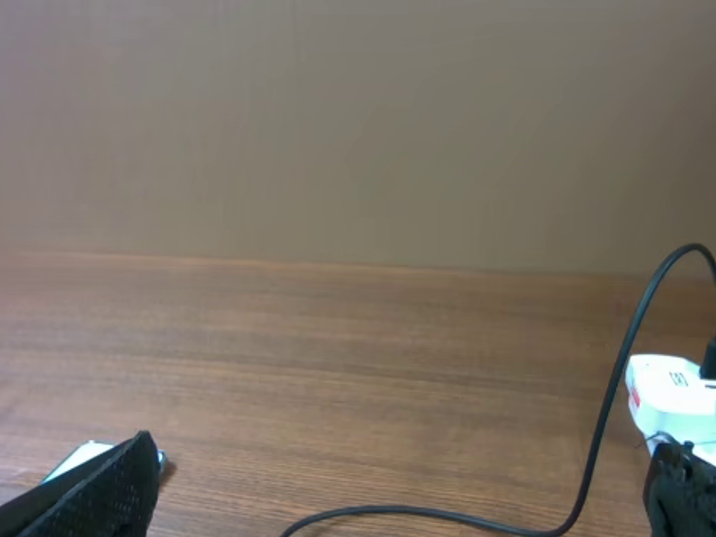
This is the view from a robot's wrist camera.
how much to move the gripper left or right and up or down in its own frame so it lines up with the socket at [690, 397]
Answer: Right 18.1 cm, down 12.9 cm.
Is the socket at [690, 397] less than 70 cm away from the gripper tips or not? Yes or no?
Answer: Yes.
